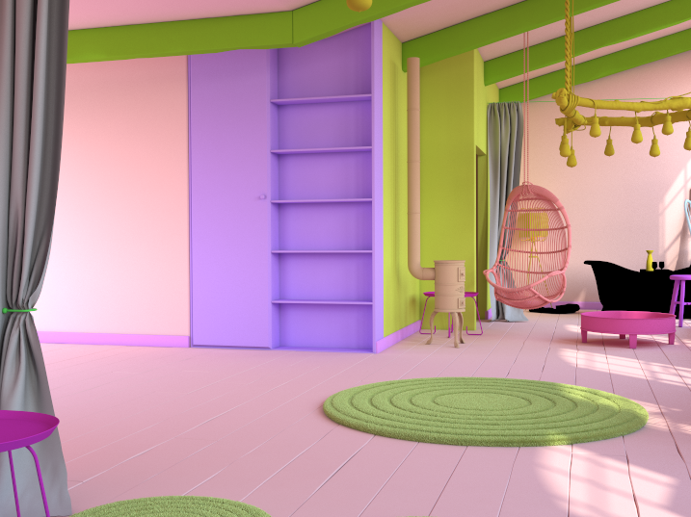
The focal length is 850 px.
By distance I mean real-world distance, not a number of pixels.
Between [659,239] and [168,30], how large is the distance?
25.9ft

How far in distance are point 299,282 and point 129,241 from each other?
5.73 ft

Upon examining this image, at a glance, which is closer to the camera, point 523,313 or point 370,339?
point 370,339

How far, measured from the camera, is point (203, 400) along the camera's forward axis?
5.52 metres

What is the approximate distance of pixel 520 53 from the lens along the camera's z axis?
34.5 feet

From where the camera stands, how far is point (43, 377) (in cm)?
338

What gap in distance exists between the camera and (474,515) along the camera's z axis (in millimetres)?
3204

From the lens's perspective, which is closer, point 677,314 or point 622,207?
point 677,314

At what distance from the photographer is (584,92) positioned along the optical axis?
12450mm

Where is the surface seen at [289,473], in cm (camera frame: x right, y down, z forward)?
(-25, 95, 379)

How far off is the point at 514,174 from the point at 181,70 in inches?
185

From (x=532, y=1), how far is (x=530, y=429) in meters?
5.39

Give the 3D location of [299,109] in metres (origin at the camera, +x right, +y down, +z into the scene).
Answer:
(-0.44, -1.42, 8.13)

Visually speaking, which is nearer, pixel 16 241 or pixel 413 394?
pixel 16 241

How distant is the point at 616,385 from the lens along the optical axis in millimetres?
6049

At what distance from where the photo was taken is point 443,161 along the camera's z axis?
32.0ft

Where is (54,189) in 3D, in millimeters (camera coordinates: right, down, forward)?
(-1196, -285, 3482)

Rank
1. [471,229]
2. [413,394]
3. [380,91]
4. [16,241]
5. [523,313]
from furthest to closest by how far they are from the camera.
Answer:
[523,313]
[471,229]
[380,91]
[413,394]
[16,241]

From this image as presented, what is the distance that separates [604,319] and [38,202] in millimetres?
6038

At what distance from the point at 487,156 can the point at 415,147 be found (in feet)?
9.54

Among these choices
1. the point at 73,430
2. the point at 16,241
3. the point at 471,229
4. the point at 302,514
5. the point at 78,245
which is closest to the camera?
the point at 302,514

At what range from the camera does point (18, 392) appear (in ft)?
10.9

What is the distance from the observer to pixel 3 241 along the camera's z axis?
3.41m
